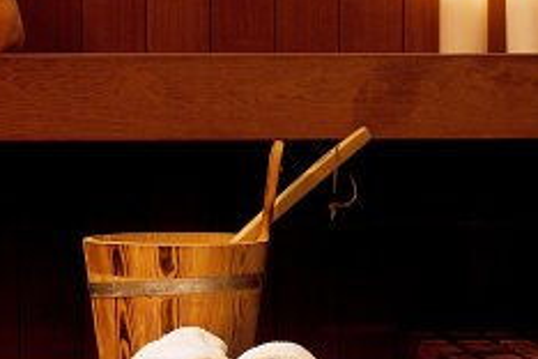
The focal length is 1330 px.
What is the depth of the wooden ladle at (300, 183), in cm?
185.4
